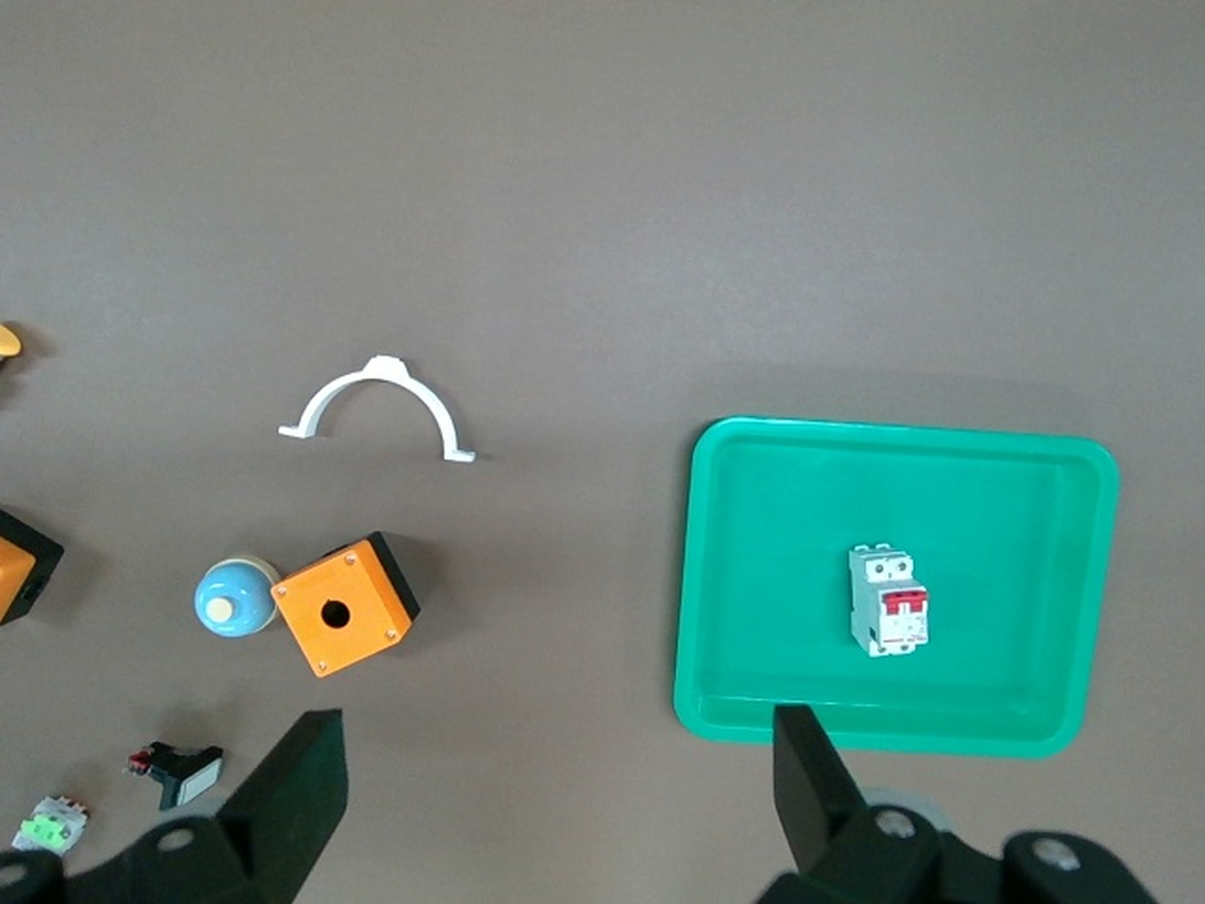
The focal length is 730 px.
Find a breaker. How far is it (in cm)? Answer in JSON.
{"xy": [889, 616], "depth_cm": 52.5}
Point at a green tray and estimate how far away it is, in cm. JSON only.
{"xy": [1002, 516], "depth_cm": 58.4}
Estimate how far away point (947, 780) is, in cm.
61.6
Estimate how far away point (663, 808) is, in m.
0.621
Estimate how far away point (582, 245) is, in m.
0.557
